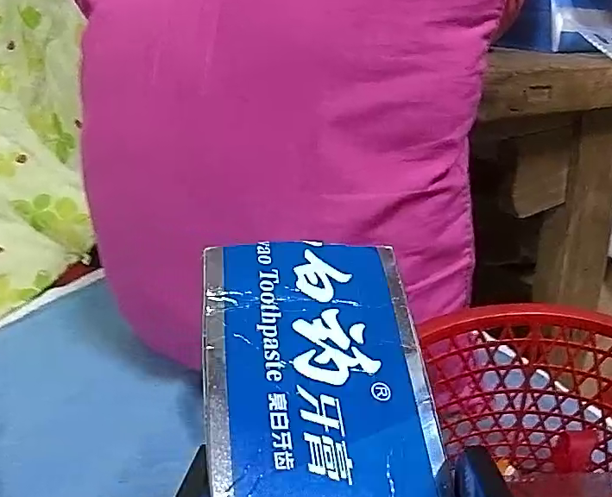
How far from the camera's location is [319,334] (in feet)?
0.404

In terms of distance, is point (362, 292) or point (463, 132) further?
point (463, 132)

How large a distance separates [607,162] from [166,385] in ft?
1.635

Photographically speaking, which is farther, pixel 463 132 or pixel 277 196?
pixel 277 196

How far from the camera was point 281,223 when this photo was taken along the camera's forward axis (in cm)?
31.1

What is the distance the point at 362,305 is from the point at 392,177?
16.1 centimetres

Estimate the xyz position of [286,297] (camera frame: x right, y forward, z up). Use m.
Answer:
(-0.005, 0.128, -0.012)

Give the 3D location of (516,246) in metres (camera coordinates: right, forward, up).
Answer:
(0.255, 0.611, 0.007)

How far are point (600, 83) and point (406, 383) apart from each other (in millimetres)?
405

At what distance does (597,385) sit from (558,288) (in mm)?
281

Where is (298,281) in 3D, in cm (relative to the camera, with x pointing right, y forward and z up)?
(-0.2, 13.3, -0.8)

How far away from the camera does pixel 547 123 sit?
43.7 centimetres

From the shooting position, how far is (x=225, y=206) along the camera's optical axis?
331 mm

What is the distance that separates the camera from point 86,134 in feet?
1.360

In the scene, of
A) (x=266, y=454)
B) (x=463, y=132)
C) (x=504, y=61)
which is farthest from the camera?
(x=504, y=61)

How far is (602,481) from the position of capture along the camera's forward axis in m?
0.209

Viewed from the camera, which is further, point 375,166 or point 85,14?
point 85,14

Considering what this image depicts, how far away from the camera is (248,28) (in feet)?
0.975

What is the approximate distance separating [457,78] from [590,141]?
0.948ft

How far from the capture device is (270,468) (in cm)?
9.8

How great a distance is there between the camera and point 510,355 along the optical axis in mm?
297

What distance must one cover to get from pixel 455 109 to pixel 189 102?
0.167 m

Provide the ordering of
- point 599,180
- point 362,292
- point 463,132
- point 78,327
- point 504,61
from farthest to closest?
1. point 78,327
2. point 599,180
3. point 504,61
4. point 463,132
5. point 362,292
